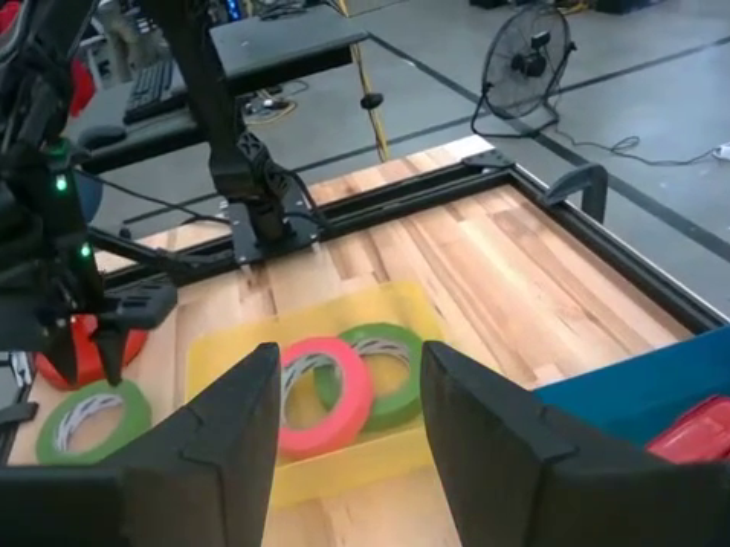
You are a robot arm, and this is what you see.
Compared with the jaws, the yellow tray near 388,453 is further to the right in the image.
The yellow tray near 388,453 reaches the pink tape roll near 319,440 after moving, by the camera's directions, 6 cm left, 0 cm up and 3 cm forward.
